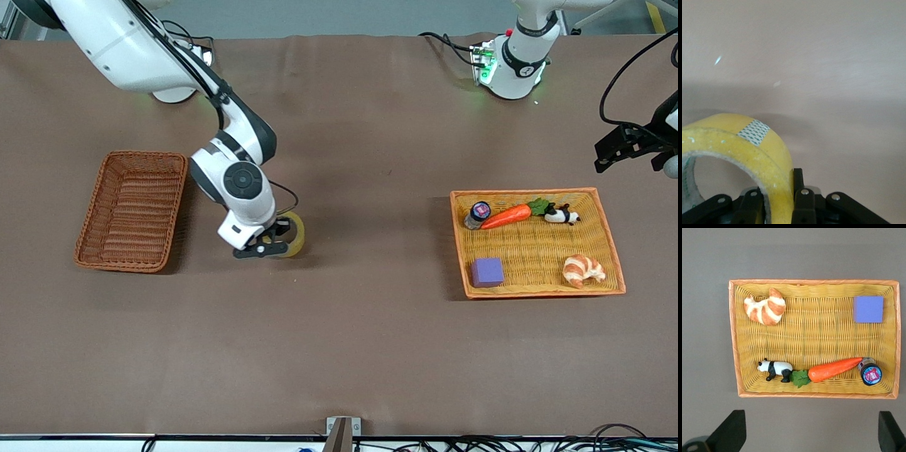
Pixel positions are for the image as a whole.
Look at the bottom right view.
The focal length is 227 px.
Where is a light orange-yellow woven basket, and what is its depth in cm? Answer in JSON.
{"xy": [815, 284], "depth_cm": 52.7}
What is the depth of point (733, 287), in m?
0.53
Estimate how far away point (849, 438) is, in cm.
63.9
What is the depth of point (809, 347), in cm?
59.9
